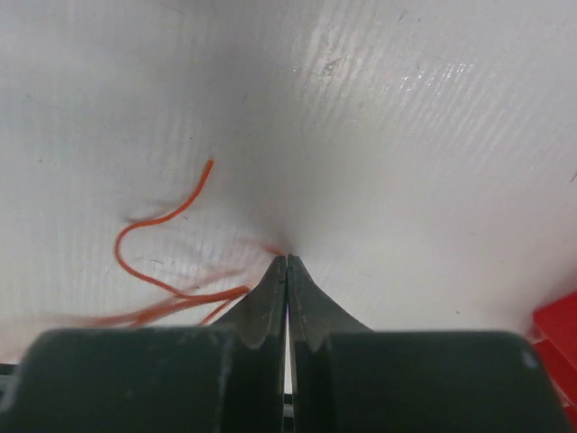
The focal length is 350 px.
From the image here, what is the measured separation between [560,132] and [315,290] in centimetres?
12.0

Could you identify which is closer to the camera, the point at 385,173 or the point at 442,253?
the point at 385,173

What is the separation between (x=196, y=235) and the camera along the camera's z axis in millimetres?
144

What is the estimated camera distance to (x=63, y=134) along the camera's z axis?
0.384 ft

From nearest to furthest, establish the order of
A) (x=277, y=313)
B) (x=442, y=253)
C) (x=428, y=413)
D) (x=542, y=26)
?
(x=428, y=413) → (x=277, y=313) → (x=542, y=26) → (x=442, y=253)

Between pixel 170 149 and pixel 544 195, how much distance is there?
159 mm

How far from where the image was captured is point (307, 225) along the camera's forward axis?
0.485 feet

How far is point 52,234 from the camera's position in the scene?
0.446ft

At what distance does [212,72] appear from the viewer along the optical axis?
0.113m

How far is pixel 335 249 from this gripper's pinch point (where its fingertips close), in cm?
2.3

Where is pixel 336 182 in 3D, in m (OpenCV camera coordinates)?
(0.019, -0.015, 0.139)

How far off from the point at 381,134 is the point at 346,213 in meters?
0.035

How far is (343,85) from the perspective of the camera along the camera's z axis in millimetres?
120

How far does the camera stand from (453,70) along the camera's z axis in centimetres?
12.2

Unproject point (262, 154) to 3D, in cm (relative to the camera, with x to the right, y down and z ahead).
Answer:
(-1.0, -2.4, 12.9)

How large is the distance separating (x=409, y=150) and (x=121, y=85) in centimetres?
10.4

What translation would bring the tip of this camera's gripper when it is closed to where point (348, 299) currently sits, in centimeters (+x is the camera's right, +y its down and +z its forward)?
(3.0, 2.1, 2.4)

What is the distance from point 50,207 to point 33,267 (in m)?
0.032

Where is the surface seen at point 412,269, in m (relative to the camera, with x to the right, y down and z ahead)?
(0.059, 0.023, 0.168)

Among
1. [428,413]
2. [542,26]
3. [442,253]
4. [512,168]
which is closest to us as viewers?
[428,413]

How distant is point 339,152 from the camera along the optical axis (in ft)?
0.434

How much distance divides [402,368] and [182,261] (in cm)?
13.1

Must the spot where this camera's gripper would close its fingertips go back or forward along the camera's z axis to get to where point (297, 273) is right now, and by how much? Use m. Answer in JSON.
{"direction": "back", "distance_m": 0.029}

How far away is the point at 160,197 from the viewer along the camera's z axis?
13.3cm

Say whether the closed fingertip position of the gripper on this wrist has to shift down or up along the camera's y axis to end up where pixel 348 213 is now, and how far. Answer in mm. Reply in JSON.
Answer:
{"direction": "up", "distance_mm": 21}

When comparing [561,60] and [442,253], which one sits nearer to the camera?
[561,60]
